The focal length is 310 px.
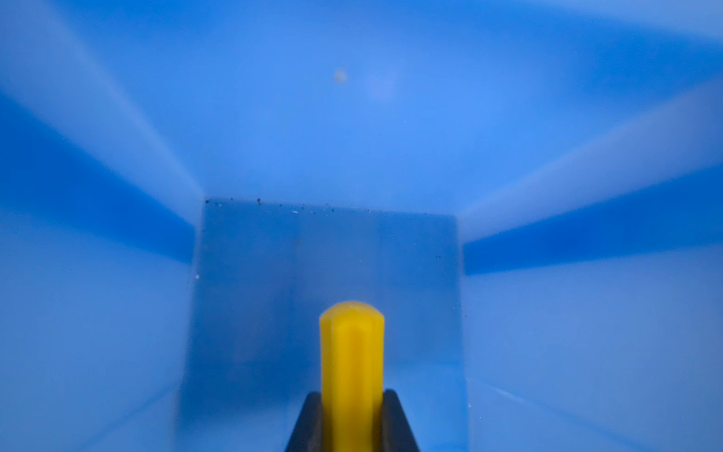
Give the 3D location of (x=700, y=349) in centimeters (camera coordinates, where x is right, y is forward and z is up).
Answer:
(7.4, 7.0, -2.5)

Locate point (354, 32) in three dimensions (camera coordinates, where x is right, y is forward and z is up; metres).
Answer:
(-0.001, 0.056, 0.032)

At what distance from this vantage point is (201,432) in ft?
0.403

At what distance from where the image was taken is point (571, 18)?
2.21 inches

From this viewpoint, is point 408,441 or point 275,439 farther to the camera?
point 275,439

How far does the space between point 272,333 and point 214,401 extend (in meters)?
0.033

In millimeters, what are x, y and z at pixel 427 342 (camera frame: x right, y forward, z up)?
(31, 149, -52)

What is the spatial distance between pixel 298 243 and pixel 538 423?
0.114 m

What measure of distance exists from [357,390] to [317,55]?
0.074 metres

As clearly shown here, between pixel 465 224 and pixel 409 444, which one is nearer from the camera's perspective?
pixel 409 444

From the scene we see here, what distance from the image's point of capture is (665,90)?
0.072 m

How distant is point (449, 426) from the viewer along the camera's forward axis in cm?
14.4

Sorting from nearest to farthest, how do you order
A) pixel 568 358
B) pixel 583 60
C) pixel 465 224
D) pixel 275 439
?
1. pixel 583 60
2. pixel 568 358
3. pixel 275 439
4. pixel 465 224

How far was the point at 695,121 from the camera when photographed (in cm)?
7.0

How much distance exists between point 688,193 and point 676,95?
21 millimetres

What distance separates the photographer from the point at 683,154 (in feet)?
0.237

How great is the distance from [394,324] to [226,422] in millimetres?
82

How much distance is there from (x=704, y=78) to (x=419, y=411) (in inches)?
5.49

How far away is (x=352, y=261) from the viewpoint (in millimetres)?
149

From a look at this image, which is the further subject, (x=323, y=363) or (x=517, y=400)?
(x=517, y=400)

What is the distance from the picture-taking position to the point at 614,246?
0.288 ft

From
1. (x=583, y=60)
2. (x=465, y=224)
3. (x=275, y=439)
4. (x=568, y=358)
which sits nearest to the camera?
(x=583, y=60)

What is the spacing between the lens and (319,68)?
0.064 m
